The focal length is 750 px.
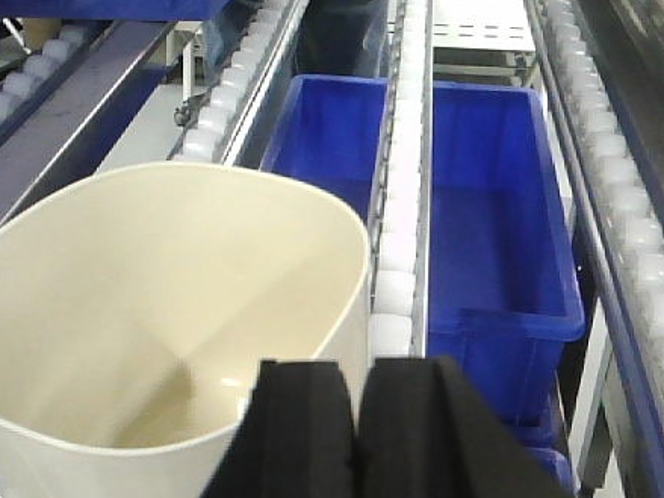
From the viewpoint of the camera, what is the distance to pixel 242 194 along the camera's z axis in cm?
30.3

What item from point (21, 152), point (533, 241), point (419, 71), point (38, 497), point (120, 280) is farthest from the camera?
point (533, 241)

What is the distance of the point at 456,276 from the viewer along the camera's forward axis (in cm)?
102.8

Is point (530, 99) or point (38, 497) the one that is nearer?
point (38, 497)

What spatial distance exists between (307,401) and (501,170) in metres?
1.111

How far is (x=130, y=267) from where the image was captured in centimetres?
31.6

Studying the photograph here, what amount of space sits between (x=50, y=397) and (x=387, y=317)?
0.573 ft

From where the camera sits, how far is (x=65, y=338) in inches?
11.93

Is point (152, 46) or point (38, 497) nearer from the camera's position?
point (38, 497)

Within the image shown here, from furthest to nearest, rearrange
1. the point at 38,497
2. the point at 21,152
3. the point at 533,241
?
the point at 533,241
the point at 21,152
the point at 38,497

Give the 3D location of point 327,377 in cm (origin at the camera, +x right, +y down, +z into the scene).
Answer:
(-0.1, 1.8, 10.7)

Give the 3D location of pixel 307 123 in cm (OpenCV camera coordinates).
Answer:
(-3.8, -19.5, 114.9)

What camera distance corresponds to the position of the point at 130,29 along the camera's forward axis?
66.1 centimetres

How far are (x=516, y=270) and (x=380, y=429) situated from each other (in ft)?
2.965

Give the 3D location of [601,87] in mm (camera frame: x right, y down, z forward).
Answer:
(221, -133, 603)

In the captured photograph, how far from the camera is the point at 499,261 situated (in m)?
1.044

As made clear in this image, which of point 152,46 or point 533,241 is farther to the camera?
point 533,241

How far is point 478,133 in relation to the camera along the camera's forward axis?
44.81 inches

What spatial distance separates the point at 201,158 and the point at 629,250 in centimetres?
28.7

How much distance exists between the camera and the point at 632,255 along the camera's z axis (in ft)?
1.397

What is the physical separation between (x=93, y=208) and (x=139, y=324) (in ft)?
0.202

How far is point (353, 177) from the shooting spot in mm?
1194
